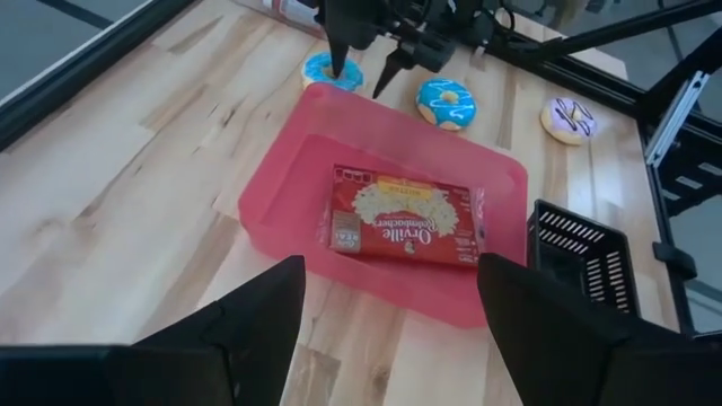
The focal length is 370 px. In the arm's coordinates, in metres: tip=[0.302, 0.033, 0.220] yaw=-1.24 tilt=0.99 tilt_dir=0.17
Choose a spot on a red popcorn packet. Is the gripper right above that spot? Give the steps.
Red popcorn packet: at (399, 218)
Going straight down, the gripper lands at: (310, 392)
Gap right in the image ≈ 0.076 m
Gap up in the image ≈ 0.164 m
Image right, in the arm's axes = (cos(yaw), sin(yaw)) = (cos(-1.24), sin(-1.24)) = (0.325, -0.946)
Image up, in the arm's axes = (-sin(yaw), cos(yaw)) = (0.946, 0.325)
Move = gap right * image right + gap up * image up = 0.076 * (0.325, -0.946) + 0.164 * (0.946, 0.325) = (0.180, -0.019) m
Target = tip + move = (0.302, 0.033) + (0.180, -0.019) = (0.482, 0.014) m
Distance to move = sqrt(0.180^2 + (-0.019)^2) = 0.181 m
Lined up (within 0.02 m)? 0.181 >= 0.02, so no
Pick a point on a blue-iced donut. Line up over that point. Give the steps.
Blue-iced donut: at (445, 100)
Going straight down, the gripper lands at: (310, 392)
Gap right in the image ≈ 0.146 m
Gap up in the image ≈ 0.351 m
Image right, in the arm's axes = (cos(yaw), sin(yaw)) = (cos(-1.24), sin(-1.24)) = (0.325, -0.946)
Image up, in the arm's axes = (-sin(yaw), cos(yaw)) = (0.946, 0.325)
Move = gap right * image right + gap up * image up = 0.146 * (0.325, -0.946) + 0.351 * (0.946, 0.325) = (0.379, -0.024) m
Target = tip + move = (0.302, 0.033) + (0.379, -0.024) = (0.681, 0.009) m
Distance to move = sqrt(0.379^2 + (-0.024)^2) = 0.380 m
Lined up to begin with (within 0.02 m)? 0.380 >= 0.02, so no
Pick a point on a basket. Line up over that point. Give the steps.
Basket: at (578, 249)
Going straight down, the gripper lands at: (310, 392)
Gap right in the image ≈ 0.300 m
Gap up in the image ≈ 0.159 m
Image right, in the arm's axes = (cos(yaw), sin(yaw)) = (cos(-1.24), sin(-1.24)) = (0.325, -0.946)
Image up, in the arm's axes = (-sin(yaw), cos(yaw)) = (0.946, 0.325)
Move = gap right * image right + gap up * image up = 0.300 * (0.325, -0.946) + 0.159 * (0.946, 0.325) = (0.248, -0.232) m
Target = tip + move = (0.302, 0.033) + (0.248, -0.232) = (0.550, -0.199) m
Distance to move = sqrt(0.248^2 + (-0.232)^2) = 0.340 m
Lined up to begin with (within 0.02 m)? 0.340 >= 0.02, so no
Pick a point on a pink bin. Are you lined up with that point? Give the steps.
Pink bin: at (342, 130)
Going straight down, the gripper lands at: (310, 392)
Gap right in the image ≈ 0.011 m
Gap up in the image ≈ 0.272 m
Image right, in the arm's axes = (cos(yaw), sin(yaw)) = (cos(-1.24), sin(-1.24)) = (0.325, -0.946)
Image up, in the arm's axes = (-sin(yaw), cos(yaw)) = (0.946, 0.325)
Move = gap right * image right + gap up * image up = 0.011 * (0.325, -0.946) + 0.272 * (0.946, 0.325) = (0.261, 0.078) m
Target = tip + move = (0.302, 0.033) + (0.261, 0.078) = (0.563, 0.111) m
Distance to move = sqrt(0.261^2 + 0.078^2) = 0.272 m
Lined up (within 0.02 m)? 0.272 >= 0.02, so no
